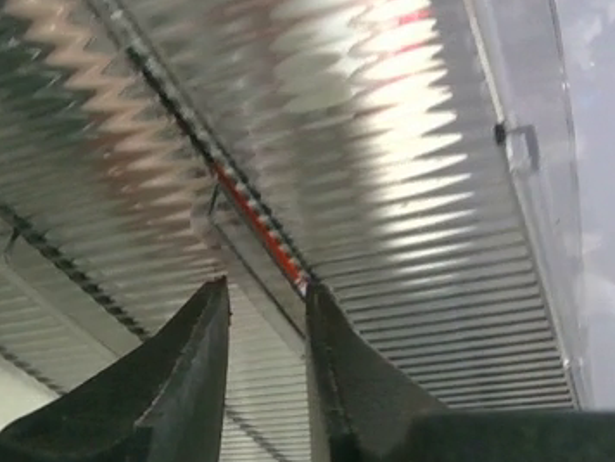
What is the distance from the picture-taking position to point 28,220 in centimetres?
15.0

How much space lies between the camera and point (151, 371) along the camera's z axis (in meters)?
0.094

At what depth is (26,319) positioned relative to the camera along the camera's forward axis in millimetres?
184

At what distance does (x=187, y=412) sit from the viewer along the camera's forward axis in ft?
0.324

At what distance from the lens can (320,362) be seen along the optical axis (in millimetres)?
98

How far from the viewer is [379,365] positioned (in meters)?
0.097

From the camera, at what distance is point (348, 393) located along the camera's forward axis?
0.282ft

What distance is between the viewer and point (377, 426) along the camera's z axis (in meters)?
0.074

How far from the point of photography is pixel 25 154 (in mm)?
134

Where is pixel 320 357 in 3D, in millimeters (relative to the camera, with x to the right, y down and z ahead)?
(2, 19, 101)

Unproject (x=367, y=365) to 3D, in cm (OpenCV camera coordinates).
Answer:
(0.8, 1.9, 9.7)

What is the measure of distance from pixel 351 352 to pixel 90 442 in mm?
45

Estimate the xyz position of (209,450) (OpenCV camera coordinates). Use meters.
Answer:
(-0.018, 0.039, 0.122)
